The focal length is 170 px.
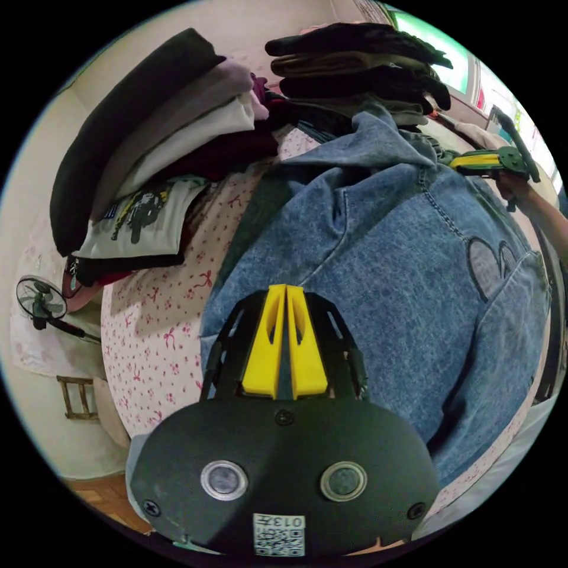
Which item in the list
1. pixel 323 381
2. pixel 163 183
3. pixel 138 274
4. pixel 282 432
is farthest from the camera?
pixel 138 274

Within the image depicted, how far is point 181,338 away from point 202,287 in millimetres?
79

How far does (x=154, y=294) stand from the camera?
0.235m

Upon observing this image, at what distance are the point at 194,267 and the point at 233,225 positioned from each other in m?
0.087

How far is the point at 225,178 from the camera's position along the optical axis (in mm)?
282

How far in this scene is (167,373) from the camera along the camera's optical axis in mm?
190

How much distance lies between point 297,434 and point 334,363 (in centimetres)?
3.6

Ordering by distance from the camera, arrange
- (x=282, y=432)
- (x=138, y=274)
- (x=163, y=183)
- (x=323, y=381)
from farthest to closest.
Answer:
(x=138, y=274) → (x=163, y=183) → (x=323, y=381) → (x=282, y=432)

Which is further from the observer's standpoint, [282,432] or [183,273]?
[183,273]

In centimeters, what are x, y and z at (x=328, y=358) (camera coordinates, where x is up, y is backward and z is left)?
(-3.2, -7.1, -2.0)

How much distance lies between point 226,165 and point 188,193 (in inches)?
3.53

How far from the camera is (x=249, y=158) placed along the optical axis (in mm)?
233

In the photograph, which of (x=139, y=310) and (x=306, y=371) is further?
(x=139, y=310)

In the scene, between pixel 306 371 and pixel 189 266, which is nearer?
pixel 306 371

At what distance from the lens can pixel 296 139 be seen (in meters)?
0.290

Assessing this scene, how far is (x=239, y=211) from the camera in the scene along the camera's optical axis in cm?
24.6

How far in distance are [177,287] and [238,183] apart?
217 mm

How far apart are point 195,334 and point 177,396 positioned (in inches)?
3.96

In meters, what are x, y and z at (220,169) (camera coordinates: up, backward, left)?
(0.214, -0.242, 0.117)

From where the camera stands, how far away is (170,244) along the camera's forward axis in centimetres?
17.9

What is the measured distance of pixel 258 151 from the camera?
0.219 metres

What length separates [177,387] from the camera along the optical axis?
0.181 meters

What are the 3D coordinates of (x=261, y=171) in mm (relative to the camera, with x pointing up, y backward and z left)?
(223, -270, 46)
